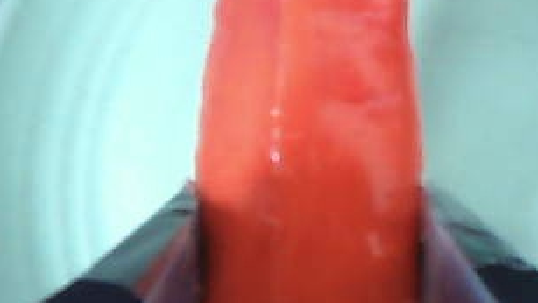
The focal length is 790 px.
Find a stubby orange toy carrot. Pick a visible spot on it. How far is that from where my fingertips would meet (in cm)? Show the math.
Where the fingertips would meet: at (311, 207), depth ≈ 13.4 cm
Stubby orange toy carrot: at (307, 155), depth ≈ 10.9 cm
Forward = object depth − fingertip depth = 10.9 − 13.4 = -2.5 cm
Right of the fingertips ≈ 0.0 cm
Down from the fingertips ≈ -1.2 cm
Straight-line distance = √(forward² + right² + down²) = √((-2.5)² + 0.0² + (-1.2)²) = 2.8 cm
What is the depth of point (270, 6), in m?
0.114
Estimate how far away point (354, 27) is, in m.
0.114
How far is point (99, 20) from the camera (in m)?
0.223
